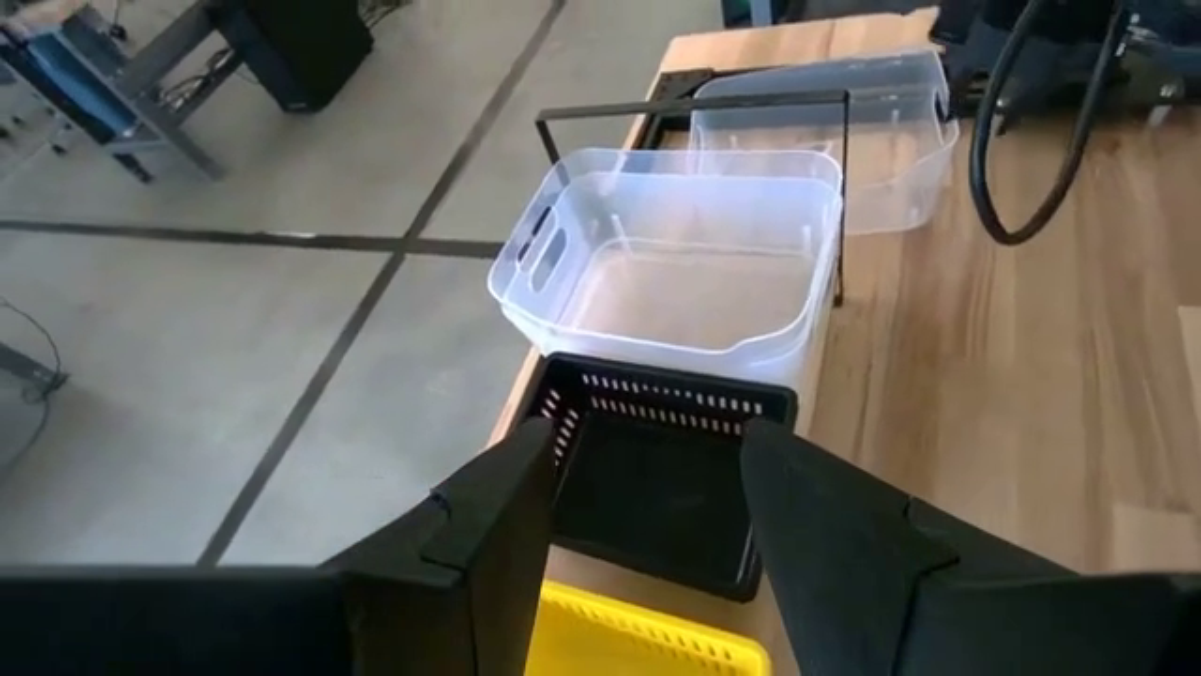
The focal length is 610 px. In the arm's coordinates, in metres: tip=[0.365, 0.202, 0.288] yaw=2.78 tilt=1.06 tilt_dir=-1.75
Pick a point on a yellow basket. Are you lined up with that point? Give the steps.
Yellow basket: pixel (638, 645)
Going straight down, the gripper lands: below the picture
Offset right in the picture ≈ -0.078 m
Offset up in the picture ≈ 0.029 m
Picture right, in the arm's axes = (cos(yaw), sin(yaw)) = (cos(2.78), sin(2.78)) = (-0.935, 0.354)
Picture up, in the arm's axes = (-sin(yaw), cos(yaw)) = (-0.354, -0.935)
Move = offset right · picture right + offset up · picture up = -0.078 · (-0.935, 0.354) + 0.029 · (-0.354, -0.935) = (0.063, -0.055) m
New position = tip + move = (0.365, 0.202) + (0.063, -0.055) = (0.428, 0.147) m
Distance to move = √(0.063² + (-0.055)²) = 0.084 m
Lined up (within 0.02 m)? 0.084 ≥ 0.02, so no
